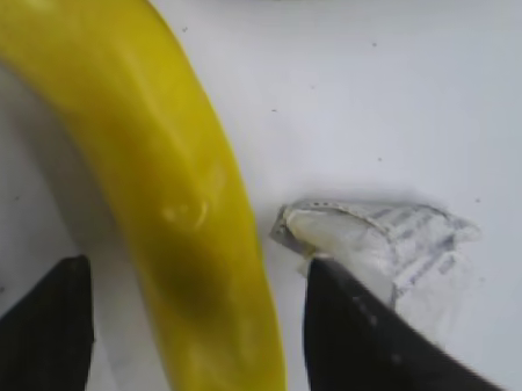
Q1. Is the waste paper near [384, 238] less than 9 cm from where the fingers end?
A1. yes

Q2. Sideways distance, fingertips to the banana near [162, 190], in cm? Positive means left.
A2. +0.8

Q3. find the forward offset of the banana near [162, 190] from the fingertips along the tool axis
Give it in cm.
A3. 2.0

